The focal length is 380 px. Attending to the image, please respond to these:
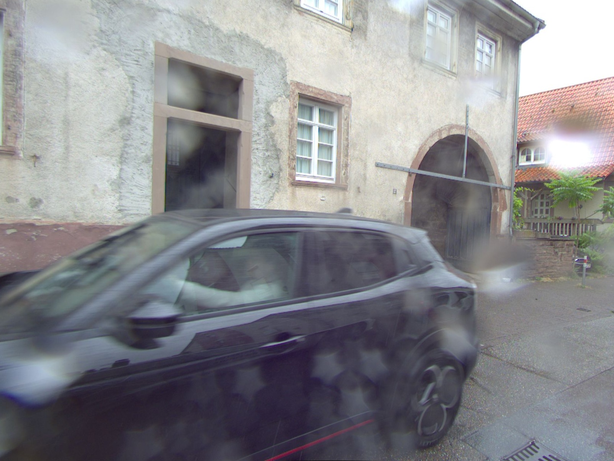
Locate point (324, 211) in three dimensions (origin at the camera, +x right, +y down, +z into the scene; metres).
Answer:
(0.34, -0.34, 7.13)

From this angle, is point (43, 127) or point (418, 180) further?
point (418, 180)

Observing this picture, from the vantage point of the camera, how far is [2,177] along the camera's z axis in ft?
15.1

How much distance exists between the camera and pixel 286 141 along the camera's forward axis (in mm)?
6637

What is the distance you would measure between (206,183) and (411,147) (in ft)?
14.8

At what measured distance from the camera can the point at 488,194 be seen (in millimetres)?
10637

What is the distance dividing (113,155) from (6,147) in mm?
1070

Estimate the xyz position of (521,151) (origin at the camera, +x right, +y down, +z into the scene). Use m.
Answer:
(12.32, -4.39, 20.93)

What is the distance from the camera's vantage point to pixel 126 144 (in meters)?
5.24

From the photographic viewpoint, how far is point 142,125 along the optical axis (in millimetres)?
5398

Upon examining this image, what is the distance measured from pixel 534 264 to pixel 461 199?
3071 millimetres

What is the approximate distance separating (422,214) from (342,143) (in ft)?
21.3

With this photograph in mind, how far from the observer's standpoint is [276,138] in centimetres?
652

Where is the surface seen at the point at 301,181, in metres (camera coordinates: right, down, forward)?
(-0.10, -0.85, 6.79)

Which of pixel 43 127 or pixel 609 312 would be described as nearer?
pixel 43 127

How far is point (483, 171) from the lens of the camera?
35.6 ft

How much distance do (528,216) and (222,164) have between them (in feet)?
53.7

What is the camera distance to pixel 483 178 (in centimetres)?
1098

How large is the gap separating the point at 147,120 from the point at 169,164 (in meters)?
1.95

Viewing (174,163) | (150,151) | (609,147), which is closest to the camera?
(150,151)

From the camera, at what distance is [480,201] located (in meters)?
10.9

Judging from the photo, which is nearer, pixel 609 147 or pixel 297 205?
pixel 297 205

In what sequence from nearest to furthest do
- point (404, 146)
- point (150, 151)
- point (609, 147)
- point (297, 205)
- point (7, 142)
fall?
1. point (7, 142)
2. point (150, 151)
3. point (297, 205)
4. point (404, 146)
5. point (609, 147)
